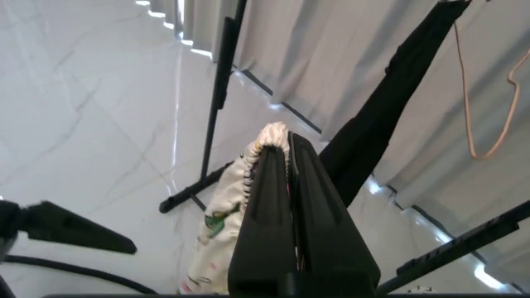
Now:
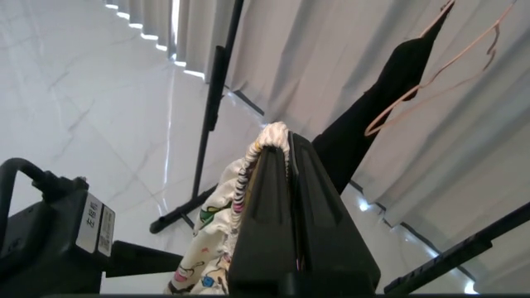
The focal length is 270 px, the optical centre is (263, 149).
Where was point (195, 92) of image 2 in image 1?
[202, 71]
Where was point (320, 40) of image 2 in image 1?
[332, 15]
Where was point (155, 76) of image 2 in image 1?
[161, 55]
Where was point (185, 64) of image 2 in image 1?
[192, 42]
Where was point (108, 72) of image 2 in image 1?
[113, 51]
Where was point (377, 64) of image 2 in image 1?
[393, 40]
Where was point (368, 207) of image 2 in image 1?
[379, 189]
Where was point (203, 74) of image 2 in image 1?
[210, 53]
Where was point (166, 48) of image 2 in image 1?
[172, 26]
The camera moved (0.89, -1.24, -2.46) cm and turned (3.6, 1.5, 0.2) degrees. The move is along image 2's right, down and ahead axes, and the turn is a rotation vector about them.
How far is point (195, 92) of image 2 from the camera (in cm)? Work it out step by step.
Match in image 1: (202, 71)
Lens distortion: small
With the camera's turn undone = (202, 71) rotated by (-3.6, -1.5, -0.2) degrees = (195, 89)
Disparity in y = 89 - 92 = -3 px, too small to triangulate
Depth ≈ 178.9 cm
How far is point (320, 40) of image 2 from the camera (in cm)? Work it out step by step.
Match in image 1: (332, 15)
Lens distortion: small
With the camera's turn undone = (332, 15) rotated by (-3.6, -1.5, -0.2) degrees = (322, 36)
Disparity in y = 36 - 40 = -4 px, too small to triangulate
Depth ≈ 134.3 cm
